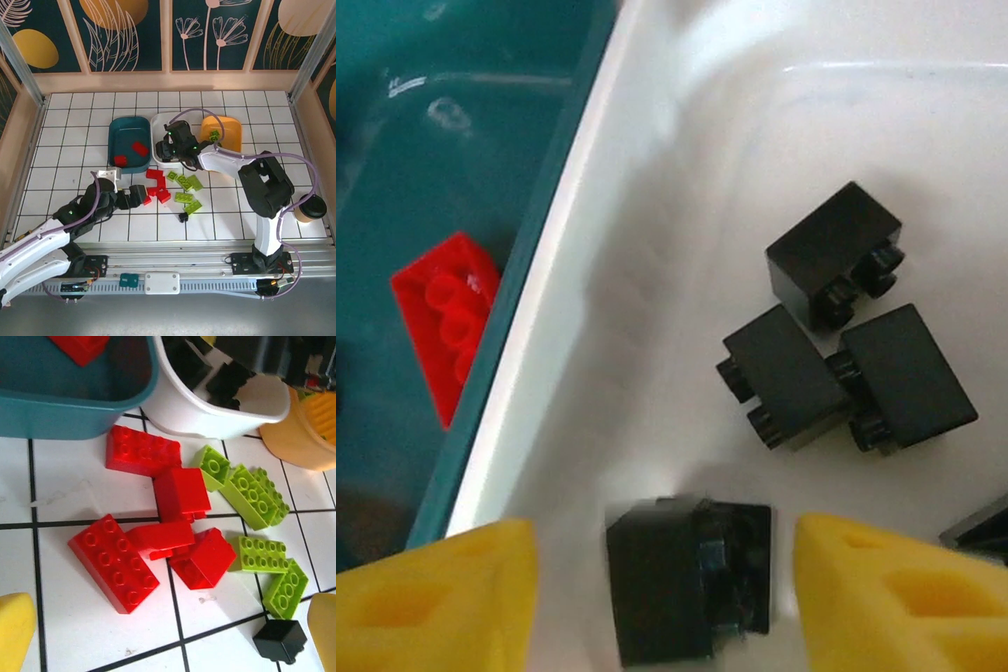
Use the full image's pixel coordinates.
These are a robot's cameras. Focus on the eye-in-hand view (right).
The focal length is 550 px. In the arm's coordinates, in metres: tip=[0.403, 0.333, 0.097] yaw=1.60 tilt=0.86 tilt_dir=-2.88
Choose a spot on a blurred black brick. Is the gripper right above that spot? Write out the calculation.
Blurred black brick: at (688, 576)
Spot straight below the gripper: (711, 548)
Offset right in the picture ≈ -0.004 m
Offset up in the picture ≈ -0.006 m
Picture right, in the arm's axes = (cos(yaw), sin(yaw)) = (cos(1.60), sin(1.60)) = (-0.029, 1.000)
Picture up, in the arm's axes = (-sin(yaw), cos(yaw)) = (-1.000, -0.029)
Move = offset right × picture right + offset up × picture up = -0.004 × (-0.029, 1.000) + (-0.006) × (-1.000, -0.029) = (0.006, -0.004) m
Target = tip + move = (0.403, 0.333) + (0.006, -0.004) = (0.409, 0.329) m
Length of the move = √(0.006² + (-0.004)²) = 0.007 m
Lined up (within 0.02 m)? 0.007 < 0.02, so yes
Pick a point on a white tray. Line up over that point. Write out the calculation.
White tray: at (664, 279)
Spot straight below the gripper: (711, 548)
Offset right in the picture ≈ -0.015 m
Offset up in the picture ≈ 0.085 m
Picture right, in the arm's axes = (cos(yaw), sin(yaw)) = (cos(1.60), sin(1.60)) = (-0.029, 1.000)
Picture up, in the arm's axes = (-sin(yaw), cos(yaw)) = (-1.000, -0.029)
Move = offset right × picture right + offset up × picture up = -0.015 × (-0.029, 1.000) + 0.085 × (-1.000, -0.029) = (-0.085, -0.017) m
Target = tip + move = (0.403, 0.333) + (-0.085, -0.017) = (0.318, 0.316) m
Length of the move = √((-0.085)² + (-0.017)²) = 0.087 m
Lined up before moving (within 0.02 m)? 0.087 ≥ 0.02, so no
